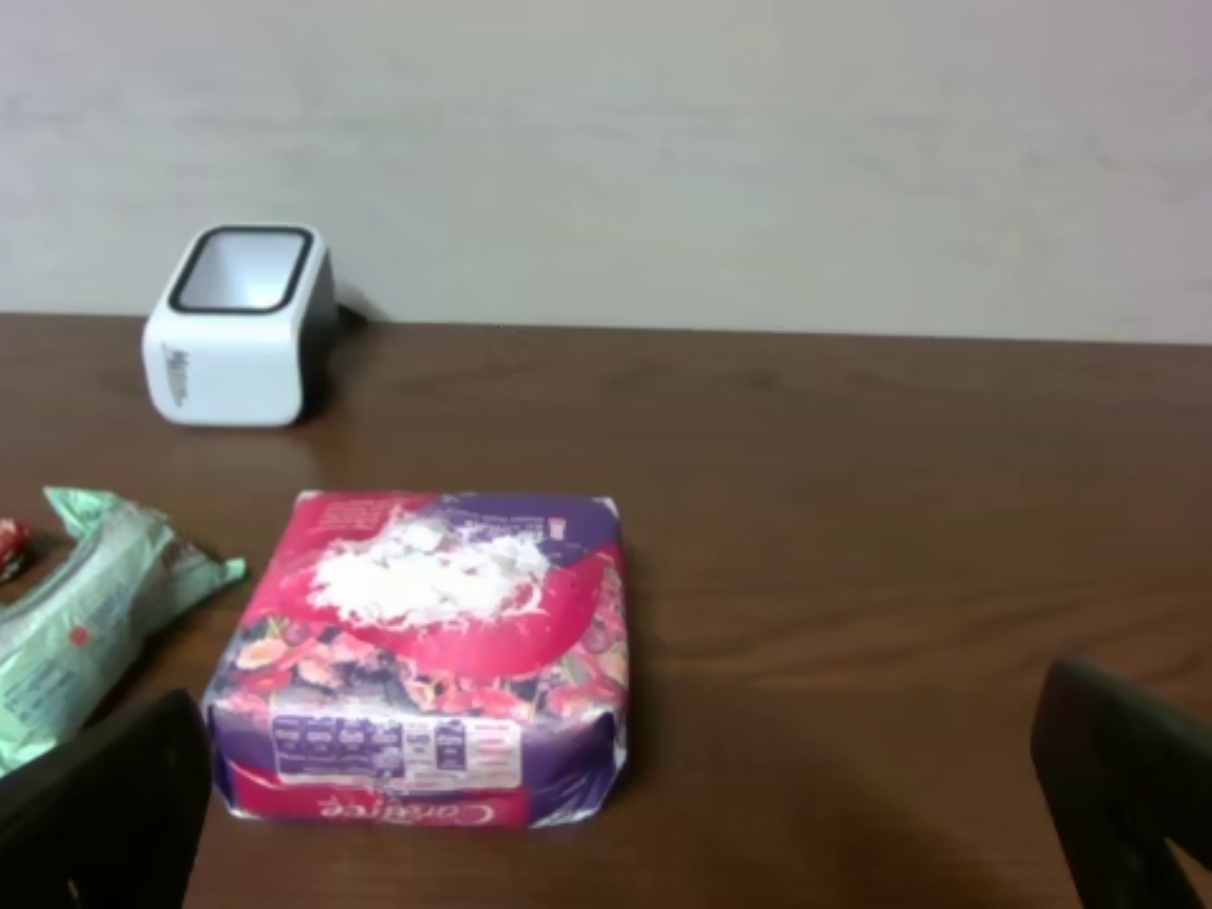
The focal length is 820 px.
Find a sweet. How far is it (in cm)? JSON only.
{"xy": [417, 698], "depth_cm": 24.3}
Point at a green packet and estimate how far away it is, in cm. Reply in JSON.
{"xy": [23, 660], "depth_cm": 27.0}
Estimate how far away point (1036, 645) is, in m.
0.343
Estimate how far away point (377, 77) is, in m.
0.529
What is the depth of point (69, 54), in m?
0.526
